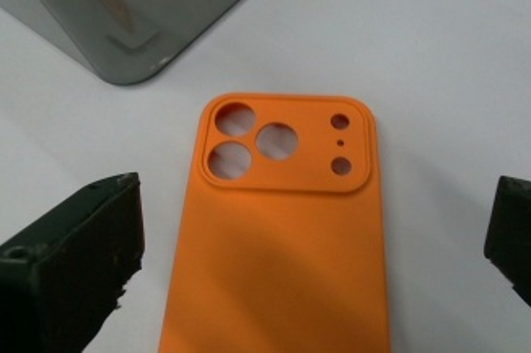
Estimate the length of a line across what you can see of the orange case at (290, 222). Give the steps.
Physical span ≈ 7.3 cm
Opposite edges: (181, 222), (381, 222)
Span in the image = 381 - 181 = 200 px
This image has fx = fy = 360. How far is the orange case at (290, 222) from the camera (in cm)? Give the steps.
Depth = focal length * physical span / span in the image = 360 * 7.3 / 200 = 13.1 cm
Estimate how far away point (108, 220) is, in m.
0.071
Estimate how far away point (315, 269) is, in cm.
12.2
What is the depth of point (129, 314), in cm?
13.0
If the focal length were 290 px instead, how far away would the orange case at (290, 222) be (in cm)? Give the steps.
Depth = focal length * physical span / span in the image = 290 * 7.3 / 200 = 10.6 cm
